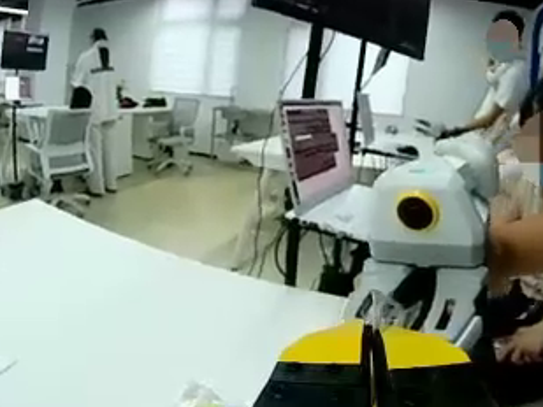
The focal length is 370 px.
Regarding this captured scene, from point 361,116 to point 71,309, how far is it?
149.0 centimetres

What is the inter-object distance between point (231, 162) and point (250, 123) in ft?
1.964

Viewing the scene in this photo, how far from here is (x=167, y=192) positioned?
147.21 inches

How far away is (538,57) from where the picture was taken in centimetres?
311.1

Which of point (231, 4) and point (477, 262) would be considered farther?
point (231, 4)

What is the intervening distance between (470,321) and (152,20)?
6.007m

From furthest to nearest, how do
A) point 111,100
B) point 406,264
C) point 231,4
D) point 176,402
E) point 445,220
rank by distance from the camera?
point 231,4 → point 111,100 → point 176,402 → point 406,264 → point 445,220

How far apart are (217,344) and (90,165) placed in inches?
108.69

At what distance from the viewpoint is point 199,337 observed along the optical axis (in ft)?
1.804

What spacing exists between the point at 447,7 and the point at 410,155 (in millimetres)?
3584

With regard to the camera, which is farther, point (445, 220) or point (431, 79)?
point (431, 79)

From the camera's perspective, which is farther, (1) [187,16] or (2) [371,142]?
(1) [187,16]

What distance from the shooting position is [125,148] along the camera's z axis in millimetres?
3927

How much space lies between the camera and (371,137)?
1.780 meters

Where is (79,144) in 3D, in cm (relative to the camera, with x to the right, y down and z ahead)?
(-160.2, -40.3, 274.3)

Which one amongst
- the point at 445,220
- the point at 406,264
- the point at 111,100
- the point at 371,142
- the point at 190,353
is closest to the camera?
the point at 445,220

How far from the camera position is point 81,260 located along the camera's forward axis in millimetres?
731

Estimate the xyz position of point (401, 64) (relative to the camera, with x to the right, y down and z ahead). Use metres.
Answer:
(1.570, -1.731, 4.167)

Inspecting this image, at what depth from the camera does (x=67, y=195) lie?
3.050m

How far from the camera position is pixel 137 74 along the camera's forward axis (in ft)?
17.352

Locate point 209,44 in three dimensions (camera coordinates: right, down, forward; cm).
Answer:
(-96.2, -217.1, 489.2)

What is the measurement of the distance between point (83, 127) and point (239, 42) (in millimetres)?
2836

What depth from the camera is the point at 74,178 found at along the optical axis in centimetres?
340.4
